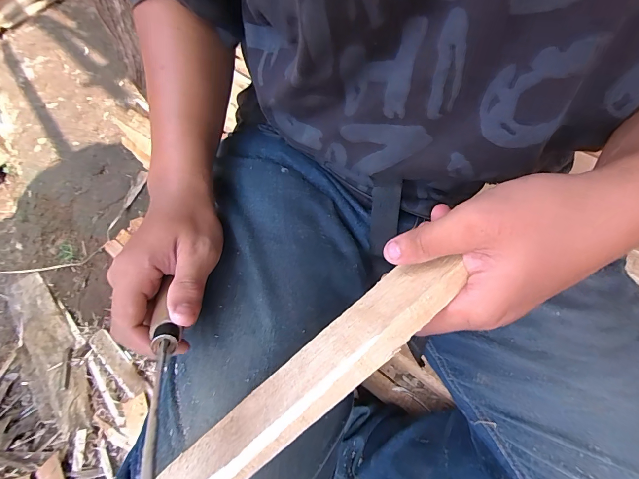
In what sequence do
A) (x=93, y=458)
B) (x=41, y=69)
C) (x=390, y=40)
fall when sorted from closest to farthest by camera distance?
(x=390, y=40)
(x=93, y=458)
(x=41, y=69)

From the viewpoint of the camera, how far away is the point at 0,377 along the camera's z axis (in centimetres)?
94.5

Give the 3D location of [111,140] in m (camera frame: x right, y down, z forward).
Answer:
(-0.754, -0.360, 1.272)

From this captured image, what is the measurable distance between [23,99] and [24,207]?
477 millimetres

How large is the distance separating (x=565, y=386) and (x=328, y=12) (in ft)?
0.988

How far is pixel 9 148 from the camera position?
1219 mm

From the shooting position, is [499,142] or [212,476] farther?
[499,142]

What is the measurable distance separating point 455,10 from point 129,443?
1011mm

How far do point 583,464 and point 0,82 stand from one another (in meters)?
2.063

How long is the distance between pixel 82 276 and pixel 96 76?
927mm

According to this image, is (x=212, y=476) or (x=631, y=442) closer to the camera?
(x=212, y=476)

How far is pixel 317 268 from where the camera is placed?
11.21 inches

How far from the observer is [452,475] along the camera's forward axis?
0.347 m

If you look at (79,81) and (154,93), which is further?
(79,81)

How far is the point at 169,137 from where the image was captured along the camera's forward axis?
0.902ft

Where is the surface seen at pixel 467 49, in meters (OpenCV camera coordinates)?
(0.074, -0.096, 0.177)

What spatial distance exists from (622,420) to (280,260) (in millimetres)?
266

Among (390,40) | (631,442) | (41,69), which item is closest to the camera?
(390,40)

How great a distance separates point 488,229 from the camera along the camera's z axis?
0.549 feet

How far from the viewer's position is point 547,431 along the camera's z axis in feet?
0.864

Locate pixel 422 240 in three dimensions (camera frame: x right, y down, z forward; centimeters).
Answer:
(5.5, 0.1, 18.7)

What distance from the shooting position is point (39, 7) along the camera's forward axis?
2.000m

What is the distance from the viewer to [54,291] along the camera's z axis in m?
1.076
